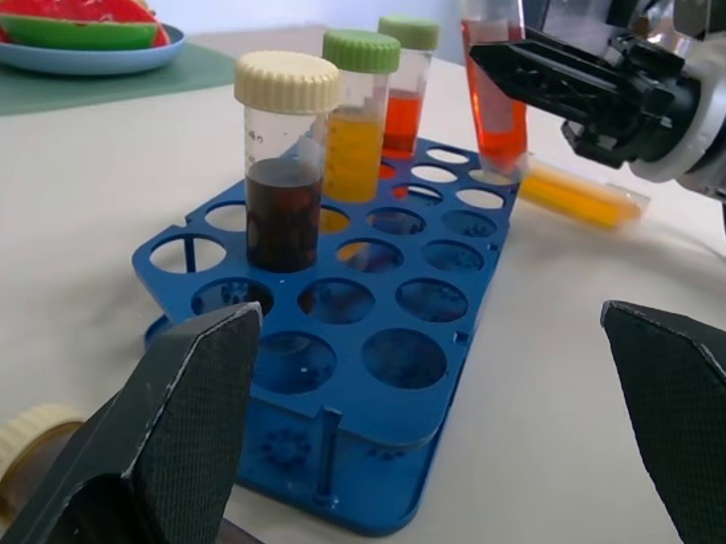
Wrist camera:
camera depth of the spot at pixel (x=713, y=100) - 25.4 cm
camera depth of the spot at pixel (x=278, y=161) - 17.9 cm
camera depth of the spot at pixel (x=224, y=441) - 8.3 cm
